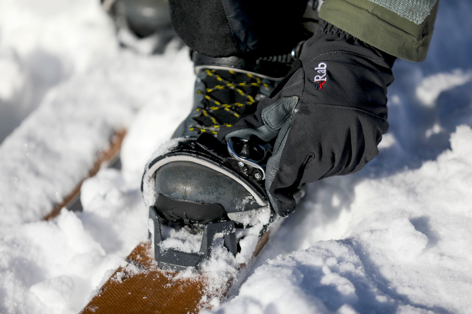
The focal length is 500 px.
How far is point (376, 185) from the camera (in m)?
0.634
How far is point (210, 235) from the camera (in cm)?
53.8
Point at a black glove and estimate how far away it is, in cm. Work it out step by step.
Pixel: (321, 114)
Edges: (269, 197), (368, 45)
Size in pixels = sqrt((368 - 269)^2 + (197 - 45)^2) = 181 px
Real size ≈ 18.7 cm
Distance from the camera = focal length * real size / size in pixels = 500 * 18.7 / 181 = 51.7 cm
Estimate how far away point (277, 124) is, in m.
0.529
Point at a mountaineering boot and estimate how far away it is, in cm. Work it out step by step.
Pixel: (211, 161)
Edges: (177, 268), (247, 59)
Size in pixels = sqrt((247 - 177)^2 + (268 - 59)^2) = 220 px
Real size ≈ 24.5 cm
Distance from the camera = focal length * real size / size in pixels = 500 * 24.5 / 220 = 55.7 cm
